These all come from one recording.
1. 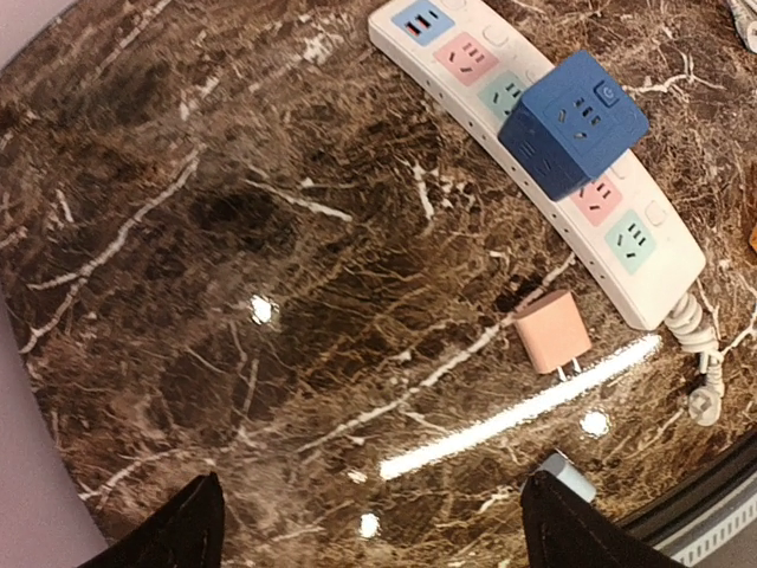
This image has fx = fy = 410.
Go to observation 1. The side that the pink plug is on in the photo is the right.
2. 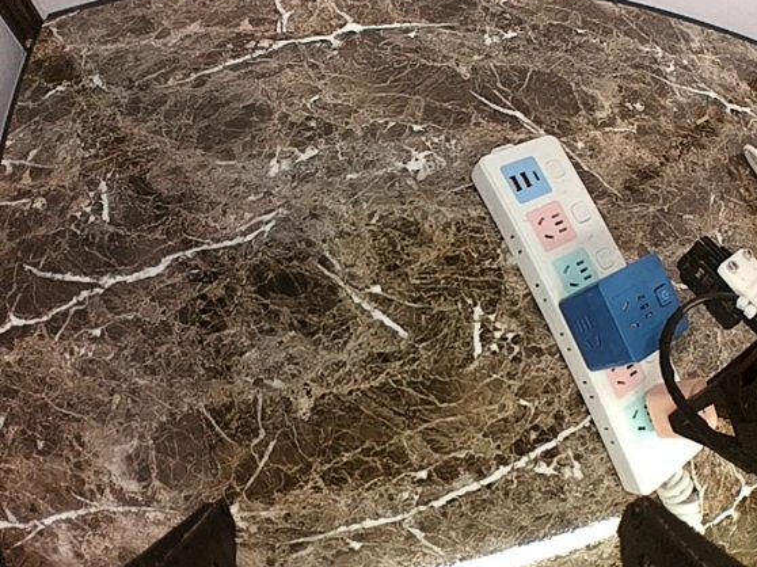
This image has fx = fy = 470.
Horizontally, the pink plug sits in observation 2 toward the right.
